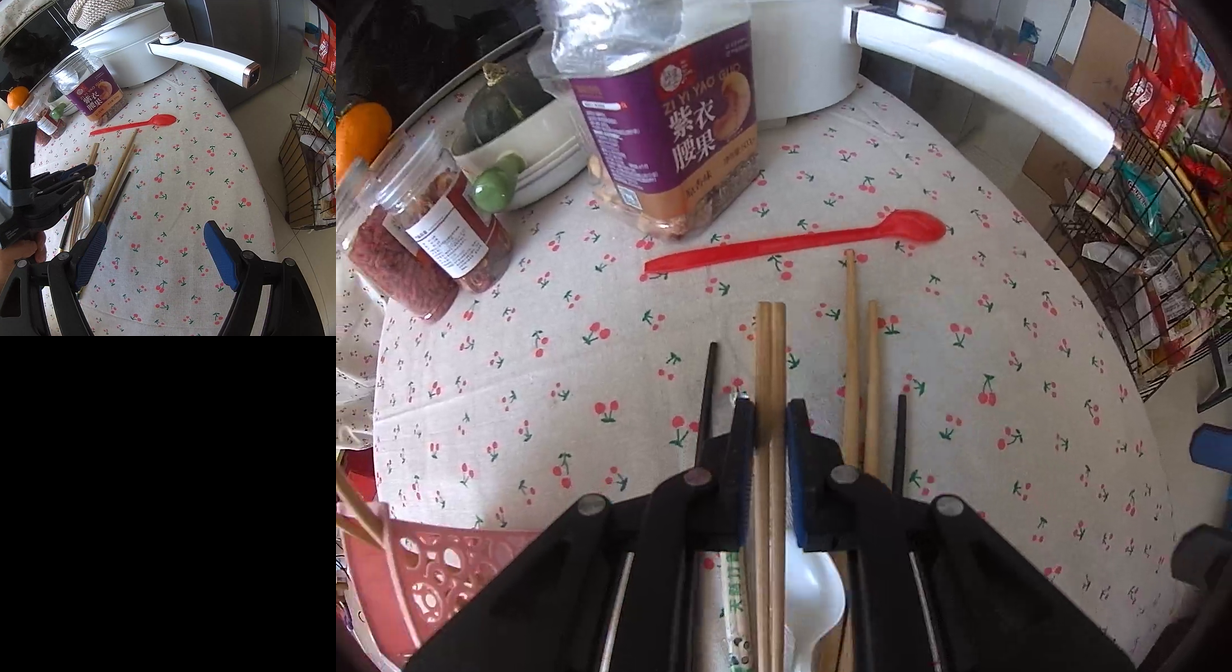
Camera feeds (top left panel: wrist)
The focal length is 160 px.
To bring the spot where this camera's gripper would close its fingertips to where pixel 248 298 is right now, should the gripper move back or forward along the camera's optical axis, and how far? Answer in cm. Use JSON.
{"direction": "back", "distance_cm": 8.1}

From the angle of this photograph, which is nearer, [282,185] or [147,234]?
[147,234]

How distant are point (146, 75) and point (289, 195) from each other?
1.675ft

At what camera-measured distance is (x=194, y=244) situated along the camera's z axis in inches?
7.03

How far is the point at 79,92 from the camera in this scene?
23.1 centimetres

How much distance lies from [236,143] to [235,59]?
123 mm

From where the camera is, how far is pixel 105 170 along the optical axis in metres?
0.267

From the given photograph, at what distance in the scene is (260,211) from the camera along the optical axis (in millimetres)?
173

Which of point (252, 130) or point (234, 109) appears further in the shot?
point (234, 109)

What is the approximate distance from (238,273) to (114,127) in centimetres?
31.4

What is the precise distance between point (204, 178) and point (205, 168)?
1.7cm

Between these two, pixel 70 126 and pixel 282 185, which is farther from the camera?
pixel 282 185

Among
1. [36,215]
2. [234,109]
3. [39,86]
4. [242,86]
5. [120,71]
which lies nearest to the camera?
[36,215]

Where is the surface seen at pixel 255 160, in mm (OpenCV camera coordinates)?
(319, -32, 514)

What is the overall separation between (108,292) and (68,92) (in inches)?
13.39

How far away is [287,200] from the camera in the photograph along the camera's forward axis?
427 millimetres

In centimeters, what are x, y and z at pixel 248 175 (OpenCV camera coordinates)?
(11.0, 0.7, 19.8)

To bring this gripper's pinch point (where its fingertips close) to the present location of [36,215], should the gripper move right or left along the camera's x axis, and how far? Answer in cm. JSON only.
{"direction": "left", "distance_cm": 10.6}

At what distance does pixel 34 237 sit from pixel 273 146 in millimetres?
708

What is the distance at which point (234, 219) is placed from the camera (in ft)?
0.583

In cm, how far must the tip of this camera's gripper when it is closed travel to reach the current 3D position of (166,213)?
8.2

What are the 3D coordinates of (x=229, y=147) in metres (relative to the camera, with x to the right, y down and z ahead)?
(0.091, -0.031, 0.224)

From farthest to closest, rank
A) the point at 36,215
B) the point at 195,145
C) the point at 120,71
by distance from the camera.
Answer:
the point at 120,71
the point at 195,145
the point at 36,215

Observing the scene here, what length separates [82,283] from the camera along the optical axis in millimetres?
55

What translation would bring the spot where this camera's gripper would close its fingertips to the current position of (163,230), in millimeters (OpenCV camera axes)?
(2, 34, 72)

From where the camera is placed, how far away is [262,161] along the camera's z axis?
1.662ft

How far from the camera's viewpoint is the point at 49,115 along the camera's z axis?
0.305 meters
